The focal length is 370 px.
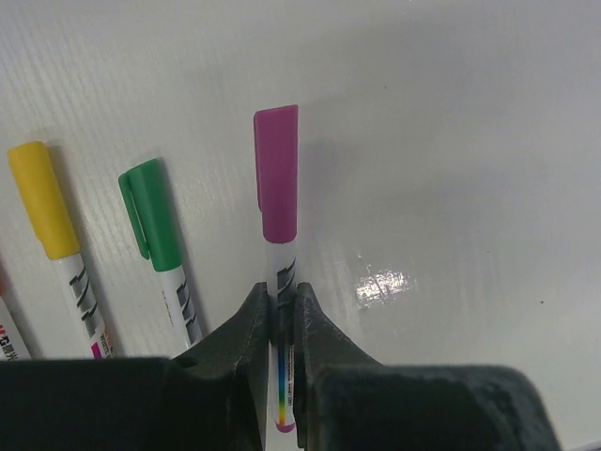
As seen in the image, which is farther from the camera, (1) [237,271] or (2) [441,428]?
(1) [237,271]

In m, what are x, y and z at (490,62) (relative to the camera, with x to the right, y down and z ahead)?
(0.077, -0.069, 0.149)

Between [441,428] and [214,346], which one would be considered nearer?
[441,428]

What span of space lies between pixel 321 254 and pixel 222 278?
4.3 cm

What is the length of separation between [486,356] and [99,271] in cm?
18.0

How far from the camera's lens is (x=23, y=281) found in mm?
140

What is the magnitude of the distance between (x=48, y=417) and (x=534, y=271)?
0.630ft

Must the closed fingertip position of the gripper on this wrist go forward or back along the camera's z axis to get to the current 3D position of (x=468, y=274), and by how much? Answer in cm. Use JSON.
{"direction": "forward", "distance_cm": 1.8}

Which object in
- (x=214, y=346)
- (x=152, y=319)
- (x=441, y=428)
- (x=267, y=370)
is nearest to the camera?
(x=441, y=428)

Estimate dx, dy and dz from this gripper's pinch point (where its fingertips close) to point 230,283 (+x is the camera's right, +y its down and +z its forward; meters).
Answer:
(-0.023, -0.002, 0.004)

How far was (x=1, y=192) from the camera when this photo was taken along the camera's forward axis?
13.3cm

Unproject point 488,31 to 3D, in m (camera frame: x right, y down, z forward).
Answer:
(0.074, -0.080, 0.146)

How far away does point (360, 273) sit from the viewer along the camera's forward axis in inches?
6.27

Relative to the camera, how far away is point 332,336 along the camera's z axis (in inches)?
3.67

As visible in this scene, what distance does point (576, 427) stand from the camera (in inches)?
7.54

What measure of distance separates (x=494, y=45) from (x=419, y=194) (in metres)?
0.068

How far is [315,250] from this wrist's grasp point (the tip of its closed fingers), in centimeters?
2.1

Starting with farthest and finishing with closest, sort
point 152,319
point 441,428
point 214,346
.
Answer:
point 152,319 → point 214,346 → point 441,428

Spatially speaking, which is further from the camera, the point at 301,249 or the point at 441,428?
the point at 301,249

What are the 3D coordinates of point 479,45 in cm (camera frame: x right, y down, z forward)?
(7.1, -7.5, 14.7)

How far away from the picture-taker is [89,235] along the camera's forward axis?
5.53 inches

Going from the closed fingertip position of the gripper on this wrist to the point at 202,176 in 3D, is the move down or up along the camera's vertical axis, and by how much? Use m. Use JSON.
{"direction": "up", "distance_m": 0.045}

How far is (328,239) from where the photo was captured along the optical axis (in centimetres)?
15.4

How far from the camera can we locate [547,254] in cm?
17.0

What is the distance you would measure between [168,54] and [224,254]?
0.256 feet

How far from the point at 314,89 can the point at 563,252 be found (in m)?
0.139

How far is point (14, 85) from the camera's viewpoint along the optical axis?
0.417 feet
